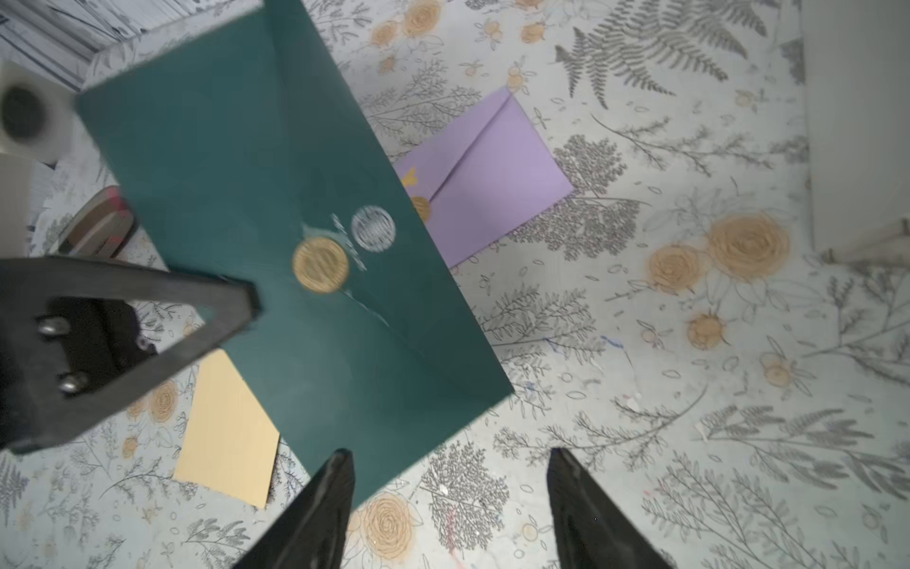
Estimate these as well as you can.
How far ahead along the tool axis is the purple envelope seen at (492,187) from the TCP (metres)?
About 0.194 m along the axis.
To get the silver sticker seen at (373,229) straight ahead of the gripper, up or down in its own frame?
Move the gripper up.
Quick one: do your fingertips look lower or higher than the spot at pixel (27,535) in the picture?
The fingertips are higher in the picture.
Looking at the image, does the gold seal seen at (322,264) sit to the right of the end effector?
No.
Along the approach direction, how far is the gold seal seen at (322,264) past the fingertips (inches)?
3.0 in.
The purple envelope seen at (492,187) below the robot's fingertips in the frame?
No.
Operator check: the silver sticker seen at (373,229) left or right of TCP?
Left, as far as I can tell.
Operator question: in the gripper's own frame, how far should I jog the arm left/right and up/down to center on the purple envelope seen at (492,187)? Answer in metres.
You'd move 0.031 m right and 0.040 m up.
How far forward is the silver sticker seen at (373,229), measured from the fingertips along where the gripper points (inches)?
Close to 3.3 in.
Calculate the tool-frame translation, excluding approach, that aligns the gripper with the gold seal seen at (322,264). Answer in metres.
It's 0.062 m left and 0.028 m up.
